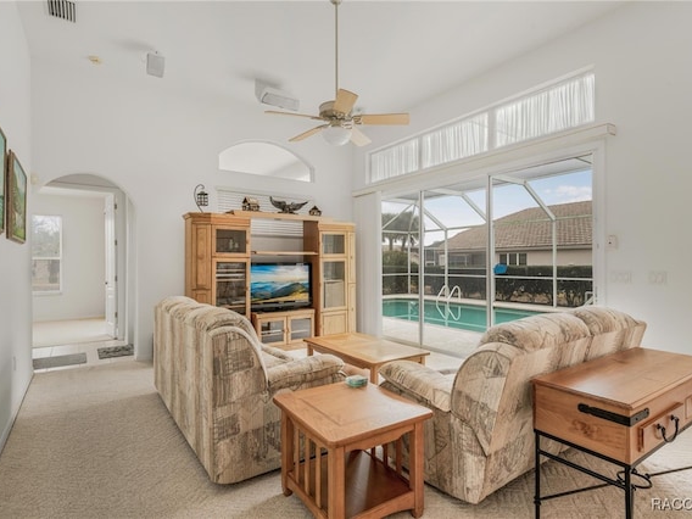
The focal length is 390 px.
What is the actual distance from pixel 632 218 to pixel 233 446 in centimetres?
355

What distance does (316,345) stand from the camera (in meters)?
3.84

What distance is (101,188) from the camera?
18.1 ft

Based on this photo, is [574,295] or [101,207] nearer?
[574,295]

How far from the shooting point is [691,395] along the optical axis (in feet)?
5.98

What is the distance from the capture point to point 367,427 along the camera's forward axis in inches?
63.8

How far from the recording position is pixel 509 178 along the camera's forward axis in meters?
4.60

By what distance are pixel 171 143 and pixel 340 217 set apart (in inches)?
105

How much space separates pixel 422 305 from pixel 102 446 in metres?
3.95

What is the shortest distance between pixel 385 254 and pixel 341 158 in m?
1.72

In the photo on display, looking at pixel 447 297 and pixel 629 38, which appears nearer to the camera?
pixel 629 38

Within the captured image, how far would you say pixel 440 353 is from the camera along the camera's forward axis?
16.6 feet

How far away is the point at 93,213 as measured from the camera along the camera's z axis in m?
8.23

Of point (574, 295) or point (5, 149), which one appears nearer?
point (5, 149)

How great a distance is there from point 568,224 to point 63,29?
563 centimetres

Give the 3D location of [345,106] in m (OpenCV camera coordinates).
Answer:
(0.00, -1.16, 2.93)

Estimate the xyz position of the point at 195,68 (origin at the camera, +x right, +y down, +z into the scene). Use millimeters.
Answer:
(-1668, -2118, 4340)

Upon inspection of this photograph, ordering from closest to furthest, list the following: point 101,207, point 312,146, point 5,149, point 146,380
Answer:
point 5,149 → point 146,380 → point 312,146 → point 101,207

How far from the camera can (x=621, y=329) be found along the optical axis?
218cm

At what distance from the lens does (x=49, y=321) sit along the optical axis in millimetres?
7725

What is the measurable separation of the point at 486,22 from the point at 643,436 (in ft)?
11.4

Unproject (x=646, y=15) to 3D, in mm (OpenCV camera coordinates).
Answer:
(2511, -2041, 3203)

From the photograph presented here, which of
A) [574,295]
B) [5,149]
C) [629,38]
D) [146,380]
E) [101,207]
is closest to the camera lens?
[5,149]
